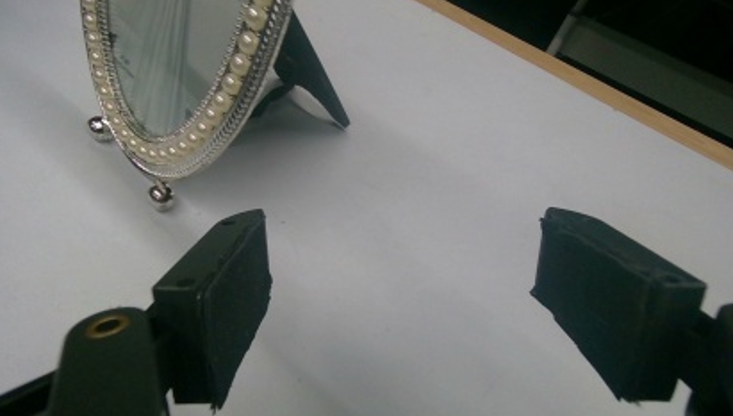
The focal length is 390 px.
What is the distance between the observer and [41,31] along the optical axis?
23.4 centimetres

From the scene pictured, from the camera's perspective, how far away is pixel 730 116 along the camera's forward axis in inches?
57.14

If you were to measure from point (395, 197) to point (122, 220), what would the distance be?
0.427ft

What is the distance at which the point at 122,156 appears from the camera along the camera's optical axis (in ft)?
0.617

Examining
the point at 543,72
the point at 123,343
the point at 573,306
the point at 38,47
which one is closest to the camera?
the point at 123,343

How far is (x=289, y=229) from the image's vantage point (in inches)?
7.25

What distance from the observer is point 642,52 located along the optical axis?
148.5 centimetres

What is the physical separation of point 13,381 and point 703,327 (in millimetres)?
180

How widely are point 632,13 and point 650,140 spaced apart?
5.326ft

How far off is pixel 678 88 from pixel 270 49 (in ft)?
6.251

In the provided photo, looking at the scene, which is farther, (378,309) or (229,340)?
(378,309)

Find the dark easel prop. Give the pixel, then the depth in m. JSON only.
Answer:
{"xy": [309, 68], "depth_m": 0.208}

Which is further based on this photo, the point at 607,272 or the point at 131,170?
the point at 131,170

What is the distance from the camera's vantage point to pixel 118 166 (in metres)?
0.184

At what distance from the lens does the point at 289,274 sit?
16.9 cm

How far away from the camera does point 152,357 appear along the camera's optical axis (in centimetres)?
5.4

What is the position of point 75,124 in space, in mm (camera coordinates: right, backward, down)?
(-147, -195, -42)

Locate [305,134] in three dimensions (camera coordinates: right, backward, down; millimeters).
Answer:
(-36, -229, -43)
